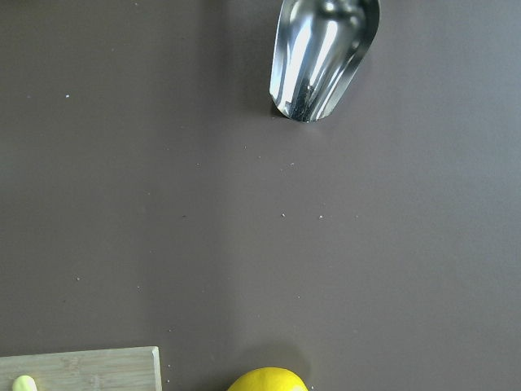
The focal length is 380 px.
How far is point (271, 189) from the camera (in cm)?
40.3
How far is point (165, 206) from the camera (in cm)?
40.5
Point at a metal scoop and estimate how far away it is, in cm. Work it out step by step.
Location: (324, 38)
Edge pixels: (274, 52), (359, 63)
Size in the image = √((359 - 274)² + (63 - 52)²) = 86 px
Actual size ≈ 8.5 cm
Distance = focal length × actual size / size in the image = 380 × 8.5 / 86 = 37.6 cm
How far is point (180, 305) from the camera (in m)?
0.400
